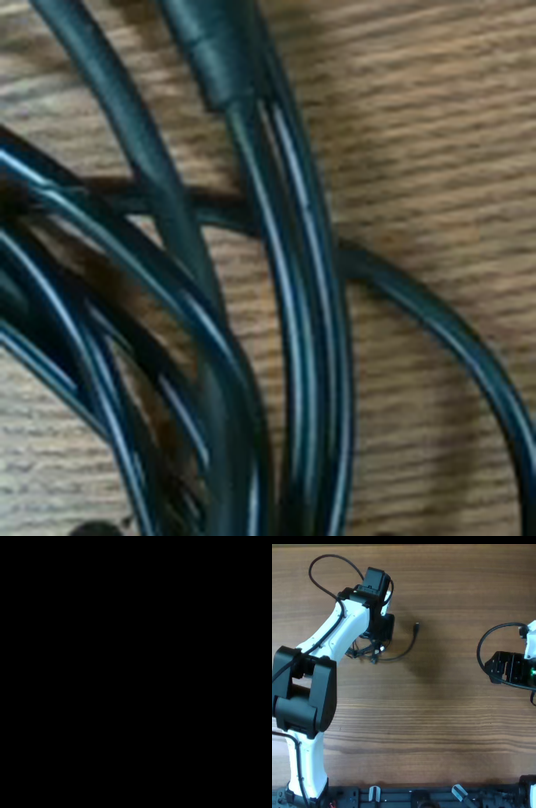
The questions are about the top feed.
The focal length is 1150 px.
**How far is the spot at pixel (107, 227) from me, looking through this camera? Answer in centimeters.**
11.6 centimeters

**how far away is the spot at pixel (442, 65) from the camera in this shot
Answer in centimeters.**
12.2 centimeters

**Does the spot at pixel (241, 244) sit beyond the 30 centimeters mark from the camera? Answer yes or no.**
no

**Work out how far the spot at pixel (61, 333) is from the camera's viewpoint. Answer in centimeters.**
11.7 centimeters

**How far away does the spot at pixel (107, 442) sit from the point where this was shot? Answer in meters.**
0.133 meters

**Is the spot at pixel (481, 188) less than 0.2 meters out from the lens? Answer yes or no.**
yes

